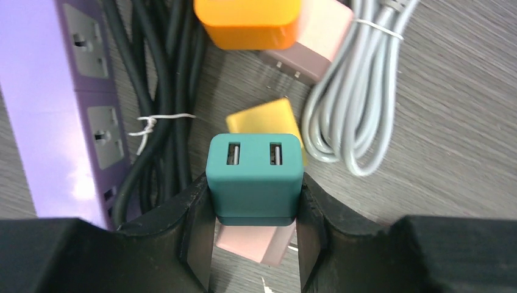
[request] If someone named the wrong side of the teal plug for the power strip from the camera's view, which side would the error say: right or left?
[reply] Right.
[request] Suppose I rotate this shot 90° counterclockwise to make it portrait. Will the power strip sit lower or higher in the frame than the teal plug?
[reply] Lower.
